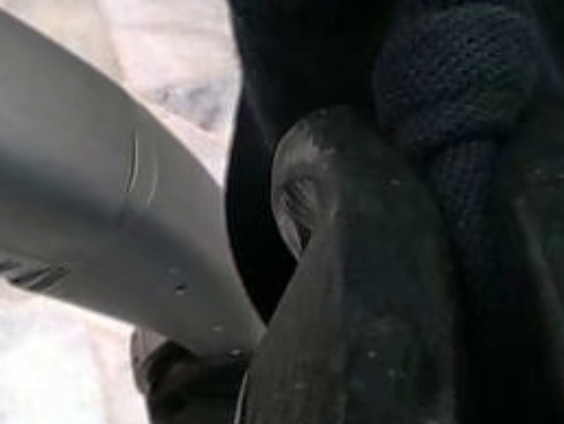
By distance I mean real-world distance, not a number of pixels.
> Measure the spot at (154,307) to the spot at (503,127), straight line.
The straight-line distance between the spot at (154,307) and the spot at (503,127) is 345 mm.
> Tell me if the spot at (125,272) is beyond 300 mm from the camera.
Yes
> Not the pixel distance, the real one: how far is the spot at (473,269) from the spot at (460,75)?
A straight line from the spot at (473,269) to the spot at (460,75) would be 19 mm long.
> What is the distance between the camera and the spot at (473,269)?
In this image, the depth of the spot at (473,269) is roughly 67 mm.
